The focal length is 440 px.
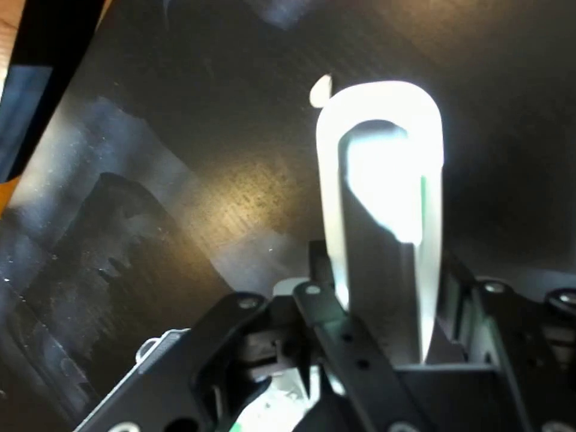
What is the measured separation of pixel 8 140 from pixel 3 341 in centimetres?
16.0

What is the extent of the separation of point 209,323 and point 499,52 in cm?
15.9

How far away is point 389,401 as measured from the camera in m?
0.07

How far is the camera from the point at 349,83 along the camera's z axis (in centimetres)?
20.8

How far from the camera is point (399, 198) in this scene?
5.58 inches

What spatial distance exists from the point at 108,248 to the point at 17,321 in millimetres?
121

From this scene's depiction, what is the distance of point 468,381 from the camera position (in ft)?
0.30

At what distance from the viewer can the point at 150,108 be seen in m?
0.26

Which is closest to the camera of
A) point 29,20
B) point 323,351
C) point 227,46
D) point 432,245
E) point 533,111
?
point 323,351

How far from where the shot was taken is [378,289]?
0.15m

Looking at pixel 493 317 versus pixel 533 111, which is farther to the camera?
pixel 533 111

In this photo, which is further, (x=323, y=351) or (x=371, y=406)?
(x=323, y=351)

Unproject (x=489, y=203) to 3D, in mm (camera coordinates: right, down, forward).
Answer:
(89, -5, 192)

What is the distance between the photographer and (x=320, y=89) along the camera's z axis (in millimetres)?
213

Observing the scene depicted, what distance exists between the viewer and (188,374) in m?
0.09

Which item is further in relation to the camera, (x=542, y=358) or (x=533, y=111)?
(x=533, y=111)

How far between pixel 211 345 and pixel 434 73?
0.15 metres

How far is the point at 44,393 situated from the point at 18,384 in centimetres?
2.9

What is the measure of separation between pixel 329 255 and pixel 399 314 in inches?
1.23

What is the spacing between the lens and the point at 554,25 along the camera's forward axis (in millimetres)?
171

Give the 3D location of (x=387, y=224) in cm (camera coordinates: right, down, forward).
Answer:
(3.3, 0.3, 14.3)

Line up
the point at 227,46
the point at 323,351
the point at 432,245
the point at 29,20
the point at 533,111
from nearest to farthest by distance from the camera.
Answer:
1. the point at 323,351
2. the point at 432,245
3. the point at 533,111
4. the point at 227,46
5. the point at 29,20

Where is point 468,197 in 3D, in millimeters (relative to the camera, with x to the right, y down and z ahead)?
(81, -8, 195)
